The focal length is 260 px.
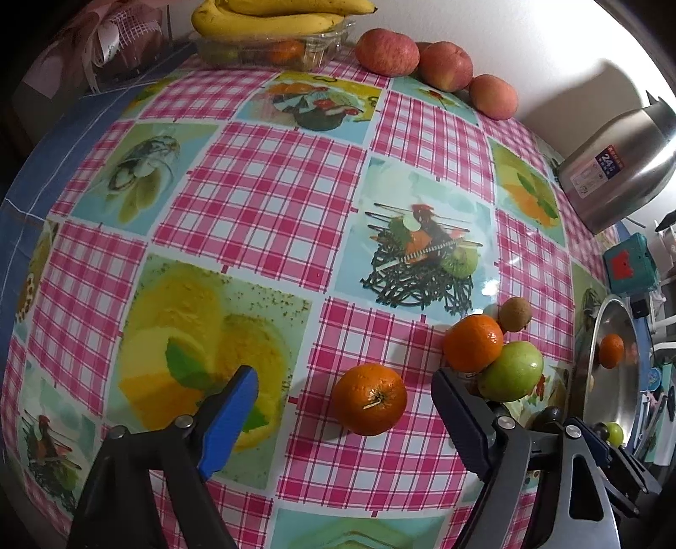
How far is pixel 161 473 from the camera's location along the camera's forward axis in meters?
0.100

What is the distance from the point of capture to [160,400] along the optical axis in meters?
0.115

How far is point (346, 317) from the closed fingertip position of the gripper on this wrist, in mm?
30

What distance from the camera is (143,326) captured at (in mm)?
123

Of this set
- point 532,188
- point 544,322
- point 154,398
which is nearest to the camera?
point 154,398

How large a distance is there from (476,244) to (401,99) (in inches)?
7.12

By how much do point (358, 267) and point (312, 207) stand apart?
0.050 meters

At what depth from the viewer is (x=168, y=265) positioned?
0.135 metres

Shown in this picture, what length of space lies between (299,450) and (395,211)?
0.165 m

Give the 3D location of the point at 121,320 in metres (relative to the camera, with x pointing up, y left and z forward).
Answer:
(-0.015, 0.140, 0.120)

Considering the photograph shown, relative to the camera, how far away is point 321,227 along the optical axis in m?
0.160

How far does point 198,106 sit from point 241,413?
262mm

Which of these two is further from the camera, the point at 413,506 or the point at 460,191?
the point at 460,191

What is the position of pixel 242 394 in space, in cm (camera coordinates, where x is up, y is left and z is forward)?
(-3.6, 3.7, 8.6)

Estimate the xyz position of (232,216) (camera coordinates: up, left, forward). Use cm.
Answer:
(5.2, 7.1, 15.1)

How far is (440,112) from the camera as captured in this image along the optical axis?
0.732 ft

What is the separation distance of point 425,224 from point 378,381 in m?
0.117

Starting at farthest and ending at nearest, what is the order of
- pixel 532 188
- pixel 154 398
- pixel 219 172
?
1. pixel 532 188
2. pixel 219 172
3. pixel 154 398

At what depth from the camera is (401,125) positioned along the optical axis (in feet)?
0.657

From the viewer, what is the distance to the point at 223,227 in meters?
0.148

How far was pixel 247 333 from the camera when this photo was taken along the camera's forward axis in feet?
0.445

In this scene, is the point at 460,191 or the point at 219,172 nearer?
the point at 219,172

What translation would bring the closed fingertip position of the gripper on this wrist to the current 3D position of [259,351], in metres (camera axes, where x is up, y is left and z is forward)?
(0.005, 0.045, 0.004)

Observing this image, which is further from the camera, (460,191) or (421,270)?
(460,191)

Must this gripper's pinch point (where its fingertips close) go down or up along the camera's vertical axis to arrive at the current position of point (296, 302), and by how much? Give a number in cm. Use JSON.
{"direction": "up", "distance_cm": 3.2}

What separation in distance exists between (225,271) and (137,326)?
0.069 meters

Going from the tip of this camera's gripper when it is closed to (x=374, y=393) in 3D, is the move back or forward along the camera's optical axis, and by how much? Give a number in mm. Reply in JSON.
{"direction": "back", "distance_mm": 18}
